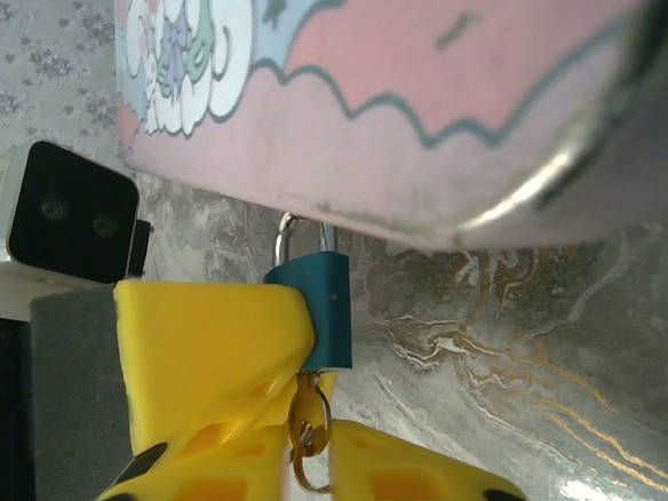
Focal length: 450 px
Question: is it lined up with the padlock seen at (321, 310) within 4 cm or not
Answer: yes

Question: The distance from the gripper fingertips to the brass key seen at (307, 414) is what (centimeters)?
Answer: That's about 0.8 cm.

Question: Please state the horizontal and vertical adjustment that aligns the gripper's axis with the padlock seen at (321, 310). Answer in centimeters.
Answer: Go 0.3 cm to the right and 2.5 cm up.

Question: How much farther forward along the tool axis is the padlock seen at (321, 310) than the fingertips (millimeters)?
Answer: 13 mm more.

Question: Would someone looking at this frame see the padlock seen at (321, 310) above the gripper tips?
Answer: Yes.

